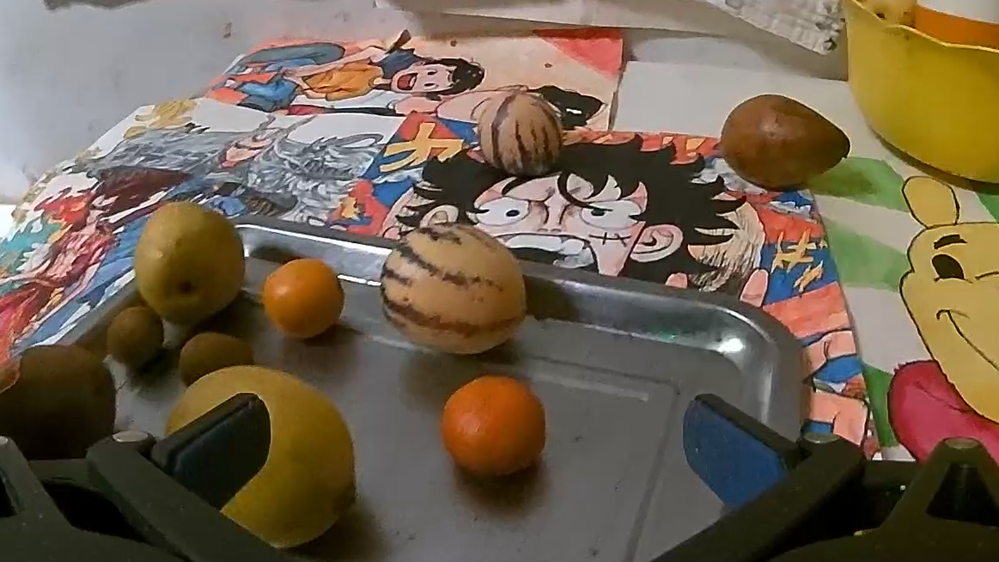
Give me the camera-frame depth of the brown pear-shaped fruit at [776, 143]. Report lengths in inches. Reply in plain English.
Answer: The camera is 12.4 inches from the brown pear-shaped fruit at [776, 143].
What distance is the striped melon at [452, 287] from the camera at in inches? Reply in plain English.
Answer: Around 8.9 inches.
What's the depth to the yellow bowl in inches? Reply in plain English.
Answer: That's 11.2 inches.
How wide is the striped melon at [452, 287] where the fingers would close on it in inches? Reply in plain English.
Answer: About 2.1 inches.
